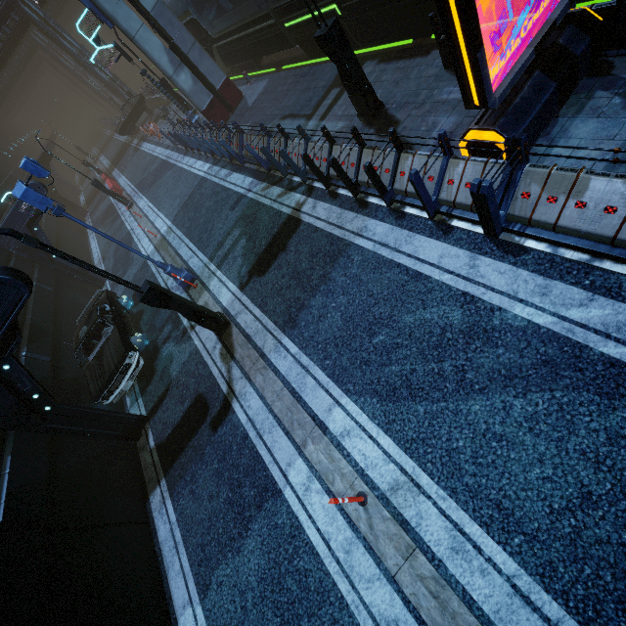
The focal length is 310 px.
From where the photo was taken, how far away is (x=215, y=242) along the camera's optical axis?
39.1 ft

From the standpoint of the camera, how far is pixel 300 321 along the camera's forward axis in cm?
759

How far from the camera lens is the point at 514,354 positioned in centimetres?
466

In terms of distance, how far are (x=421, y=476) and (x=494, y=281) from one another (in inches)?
133

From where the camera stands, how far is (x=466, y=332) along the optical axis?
5207 millimetres

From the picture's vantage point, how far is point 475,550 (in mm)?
4070

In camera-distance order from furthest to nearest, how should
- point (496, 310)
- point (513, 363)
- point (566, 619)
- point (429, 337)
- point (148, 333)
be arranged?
point (148, 333) → point (429, 337) → point (496, 310) → point (513, 363) → point (566, 619)

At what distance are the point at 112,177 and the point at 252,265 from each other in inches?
1150

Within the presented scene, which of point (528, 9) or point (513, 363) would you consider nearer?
point (513, 363)

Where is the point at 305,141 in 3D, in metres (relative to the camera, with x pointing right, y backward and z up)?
(-0.22, -9.20, 5.04)

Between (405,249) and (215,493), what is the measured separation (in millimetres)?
6817

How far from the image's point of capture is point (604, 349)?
161 inches

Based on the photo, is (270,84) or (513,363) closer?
(513,363)

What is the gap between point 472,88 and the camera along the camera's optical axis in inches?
193

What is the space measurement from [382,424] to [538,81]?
20.7 feet

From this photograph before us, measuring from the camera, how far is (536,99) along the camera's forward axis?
522 cm

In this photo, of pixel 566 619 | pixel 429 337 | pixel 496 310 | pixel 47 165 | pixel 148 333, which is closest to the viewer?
pixel 566 619

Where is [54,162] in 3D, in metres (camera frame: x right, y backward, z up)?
(-40.97, -49.56, 23.77)

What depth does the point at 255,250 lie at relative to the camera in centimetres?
1001

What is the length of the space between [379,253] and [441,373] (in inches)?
118

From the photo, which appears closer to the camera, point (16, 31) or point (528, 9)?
point (528, 9)

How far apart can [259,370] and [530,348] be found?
18.3 feet

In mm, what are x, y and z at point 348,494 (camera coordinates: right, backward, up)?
(603, -5285, -3064)
